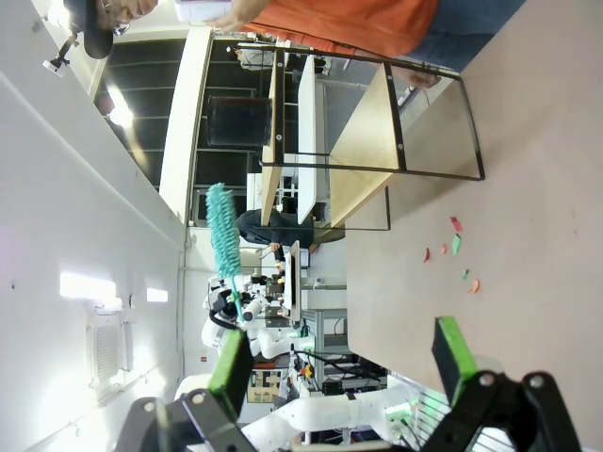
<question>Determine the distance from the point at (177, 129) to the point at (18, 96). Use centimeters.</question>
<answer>404.8 cm</answer>
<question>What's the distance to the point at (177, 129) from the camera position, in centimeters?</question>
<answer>551.7 cm</answer>
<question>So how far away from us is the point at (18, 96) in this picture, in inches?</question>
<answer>62.3 in</answer>
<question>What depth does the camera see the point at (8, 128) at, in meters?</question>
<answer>1.522 m</answer>
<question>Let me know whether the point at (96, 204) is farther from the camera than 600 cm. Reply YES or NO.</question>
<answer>NO</answer>
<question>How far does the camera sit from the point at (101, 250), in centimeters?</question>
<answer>307.6 cm</answer>
